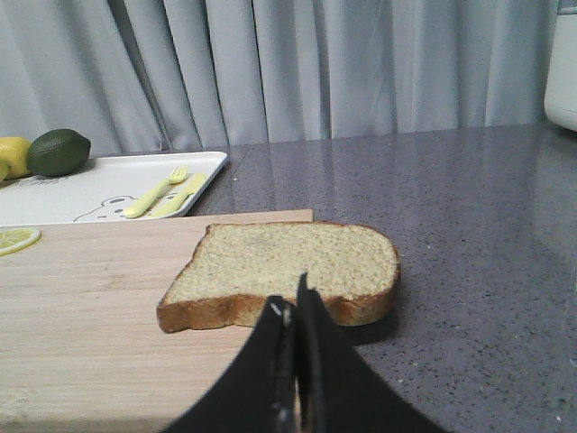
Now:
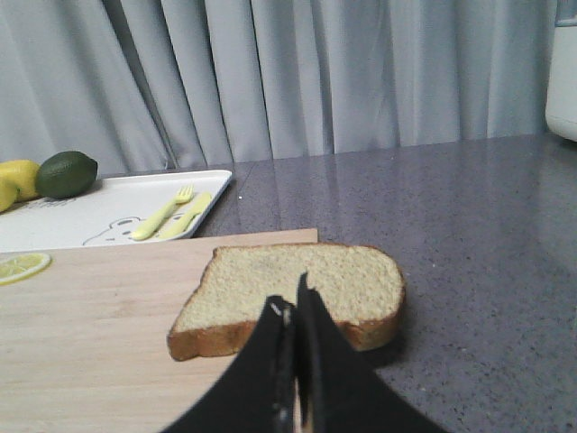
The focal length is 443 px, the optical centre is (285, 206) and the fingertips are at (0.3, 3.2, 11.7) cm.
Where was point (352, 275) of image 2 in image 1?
[347, 253]
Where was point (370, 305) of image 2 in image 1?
[364, 281]
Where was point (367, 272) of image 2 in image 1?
[362, 250]
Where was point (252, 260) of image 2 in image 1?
[246, 237]
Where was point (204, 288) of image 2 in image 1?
[196, 262]
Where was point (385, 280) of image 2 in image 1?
[380, 258]
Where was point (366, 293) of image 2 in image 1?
[360, 270]
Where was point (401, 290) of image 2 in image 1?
[396, 268]
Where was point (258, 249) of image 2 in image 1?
[252, 227]
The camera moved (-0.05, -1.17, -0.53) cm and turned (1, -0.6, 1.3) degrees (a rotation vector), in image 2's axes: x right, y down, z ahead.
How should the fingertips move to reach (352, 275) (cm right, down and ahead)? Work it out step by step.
Same point in image 1: (347, 253)
Lens distortion: small
Without the rotation = (347, 253) rotated by (-1, 0.6, -1.3) degrees = (353, 259)
Shift in y = 259 - 275 = -16 px
Pixels from centre = 259 - 206 = 53 px
Depth = (focal length * move down - pixels from centre * move ahead) / shift = (443 * (-1.17) - 53 * (-0.53)) / (-16) = (-518.31 - (-28.09)) / (-16) = -490.22 / (-16) = 30.6 cm
Right of the camera = (x - centre x) * depth / focal length = (352 - 285) * 30.6 / 443 = 4.6 cm
Down from the camera = (y - centre y) * depth / focal length = (275 - 206) * 30.6 / 443 = 4.8 cm
Offset = (right, down, depth) - fingertips = (4.6, 4.8, 30.6) - (0.3, 3.2, 11.7) = (4.3, 1.6, 18.9) cm
Would closing now pinch that exact spot? no
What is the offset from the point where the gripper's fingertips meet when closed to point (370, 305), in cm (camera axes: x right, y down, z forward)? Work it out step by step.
Same point in image 1: (364, 281)
Lens distortion: small
Without the rotation = (364, 281) rotated by (-1, 0.6, -1.3) degrees = (371, 287)
Shift in y = 287 - 305 = -18 px
Pixels from centre = 287 - 206 = 81 px
Depth = (focal length * move down - pixels from centre * move ahead) / shift = (443 * (-1.17) - 81 * (-0.53)) / (-18) = (-518.31 - (-42.93)) / (-18) = -475.38 / (-18) = 26.4 cm
Right of the camera = (x - centre x) * depth / focal length = (370 - 285) * 26.4 / 443 = 5.1 cm
Down from the camera = (y - centre y) * depth / focal length = (305 - 206) * 26.4 / 443 = 5.9 cm
Offset = (right, down, depth) - fingertips = (5.1, 5.9, 26.4) - (0.3, 3.2, 11.7) = (4.8, 2.7, 14.7) cm
Would closing now pinch that exact spot? no
